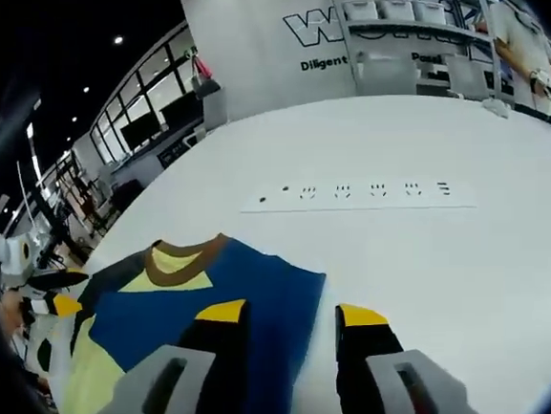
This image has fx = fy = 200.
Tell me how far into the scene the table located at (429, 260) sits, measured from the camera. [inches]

It's about 4.8 inches away.

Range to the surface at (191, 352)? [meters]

About 0.055 meters.

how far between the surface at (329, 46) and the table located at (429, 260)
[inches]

roughly 94.3 inches

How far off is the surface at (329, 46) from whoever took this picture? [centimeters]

The surface at (329, 46) sits about 162.9 centimeters away.

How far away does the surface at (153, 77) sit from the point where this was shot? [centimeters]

Approximately 273.6 centimeters.

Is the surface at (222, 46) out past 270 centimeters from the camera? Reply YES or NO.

NO

